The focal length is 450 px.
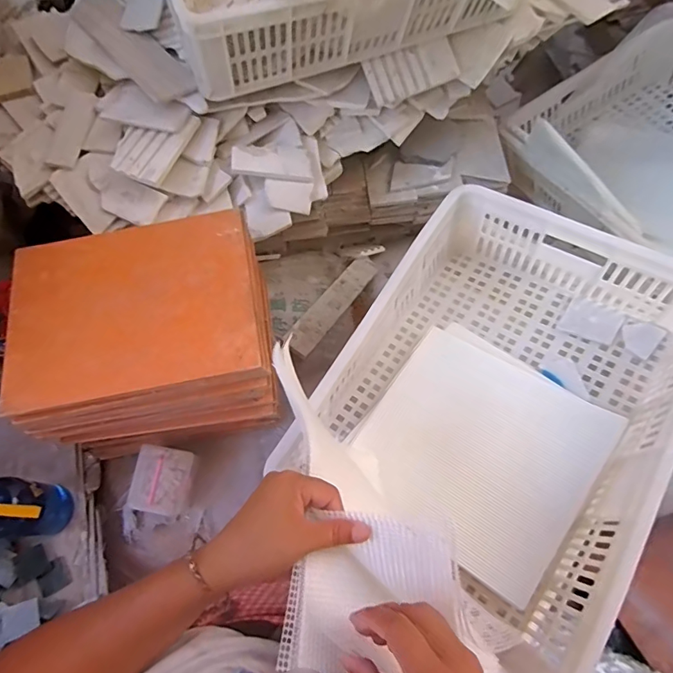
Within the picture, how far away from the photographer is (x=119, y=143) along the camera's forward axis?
764 millimetres

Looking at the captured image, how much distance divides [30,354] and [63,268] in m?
0.143

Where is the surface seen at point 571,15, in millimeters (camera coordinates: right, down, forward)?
(421, -576, 884)

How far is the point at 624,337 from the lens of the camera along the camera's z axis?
2.476ft

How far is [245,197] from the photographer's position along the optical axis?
0.830 meters

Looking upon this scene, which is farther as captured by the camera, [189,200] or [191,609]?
[189,200]

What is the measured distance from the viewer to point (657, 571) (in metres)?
1.061

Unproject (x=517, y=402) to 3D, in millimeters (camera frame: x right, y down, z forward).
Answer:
(272, 103, 706)

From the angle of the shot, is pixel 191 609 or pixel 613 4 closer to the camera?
pixel 191 609

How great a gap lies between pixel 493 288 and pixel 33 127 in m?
0.917

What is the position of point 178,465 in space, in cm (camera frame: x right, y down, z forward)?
(-28.1, 23.0, 77.4)

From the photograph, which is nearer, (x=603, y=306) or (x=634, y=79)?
(x=603, y=306)

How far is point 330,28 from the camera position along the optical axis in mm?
734

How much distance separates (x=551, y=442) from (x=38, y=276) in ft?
2.623

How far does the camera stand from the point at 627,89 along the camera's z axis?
3.721 ft

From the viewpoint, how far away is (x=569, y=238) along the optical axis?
0.737 meters

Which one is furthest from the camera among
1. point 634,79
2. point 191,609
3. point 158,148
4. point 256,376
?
point 634,79

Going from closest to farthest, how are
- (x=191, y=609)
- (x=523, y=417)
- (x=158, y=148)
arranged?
(x=191, y=609)
(x=523, y=417)
(x=158, y=148)

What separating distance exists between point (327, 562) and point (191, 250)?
49.3 cm

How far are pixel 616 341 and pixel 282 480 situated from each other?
642 mm

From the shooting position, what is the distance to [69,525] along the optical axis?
0.773 meters

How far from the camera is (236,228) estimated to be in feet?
2.258

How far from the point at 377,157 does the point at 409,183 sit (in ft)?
0.320
